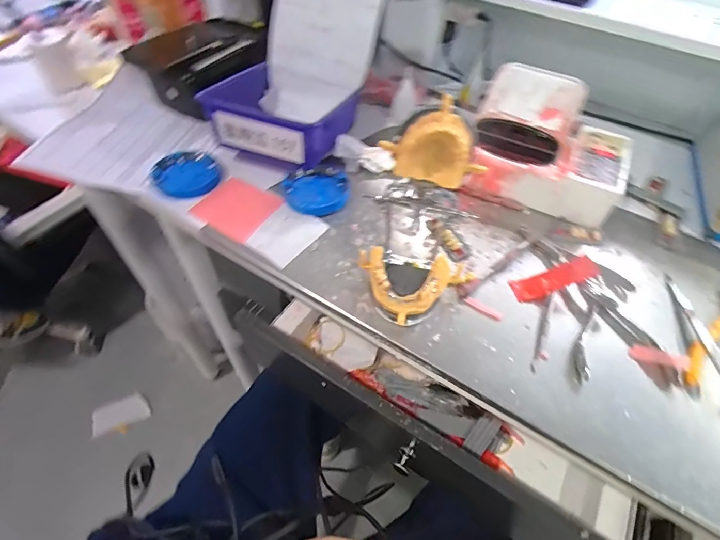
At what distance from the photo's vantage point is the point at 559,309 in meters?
0.38

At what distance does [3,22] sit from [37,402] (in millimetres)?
1015

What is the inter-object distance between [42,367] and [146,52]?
42.29 inches

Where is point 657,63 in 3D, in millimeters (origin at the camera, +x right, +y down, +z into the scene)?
(502, -348, 630)

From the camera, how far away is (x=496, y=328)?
0.37 m

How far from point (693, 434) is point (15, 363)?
5.029ft

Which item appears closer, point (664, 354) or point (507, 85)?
point (664, 354)

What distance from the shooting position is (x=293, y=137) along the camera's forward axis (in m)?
0.44

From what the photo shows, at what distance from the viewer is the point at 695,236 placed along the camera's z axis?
17.92 inches

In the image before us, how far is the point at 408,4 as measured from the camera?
1.884 feet

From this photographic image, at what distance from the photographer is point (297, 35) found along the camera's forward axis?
545mm

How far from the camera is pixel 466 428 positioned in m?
0.46

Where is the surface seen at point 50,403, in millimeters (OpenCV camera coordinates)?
(-923, 401, 1208)

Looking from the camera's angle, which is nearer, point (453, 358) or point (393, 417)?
point (453, 358)

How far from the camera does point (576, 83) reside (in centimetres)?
53.8

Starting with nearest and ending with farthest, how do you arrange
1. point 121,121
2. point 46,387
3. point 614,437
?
point 614,437, point 121,121, point 46,387

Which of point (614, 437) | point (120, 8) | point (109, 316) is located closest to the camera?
point (614, 437)

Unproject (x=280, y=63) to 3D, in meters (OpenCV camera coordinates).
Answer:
(-0.115, -0.301, 0.563)

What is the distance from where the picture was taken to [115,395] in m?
1.26

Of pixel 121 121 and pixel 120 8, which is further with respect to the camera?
pixel 120 8

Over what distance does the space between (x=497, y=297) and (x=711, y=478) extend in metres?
0.21

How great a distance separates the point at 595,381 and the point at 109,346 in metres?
1.34

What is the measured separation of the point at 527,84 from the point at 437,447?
0.51 meters
